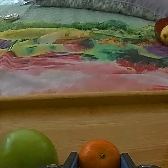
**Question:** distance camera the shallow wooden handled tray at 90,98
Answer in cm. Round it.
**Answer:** Approx. 26 centimeters

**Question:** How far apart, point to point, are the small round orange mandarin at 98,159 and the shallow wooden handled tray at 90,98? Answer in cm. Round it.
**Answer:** Approx. 13 centimeters

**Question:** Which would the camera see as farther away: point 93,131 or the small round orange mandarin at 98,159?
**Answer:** Point 93,131

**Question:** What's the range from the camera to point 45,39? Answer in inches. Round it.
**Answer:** Approx. 18 inches

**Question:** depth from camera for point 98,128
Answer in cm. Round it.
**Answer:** Approx. 23 centimeters

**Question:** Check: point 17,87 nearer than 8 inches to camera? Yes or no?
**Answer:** No

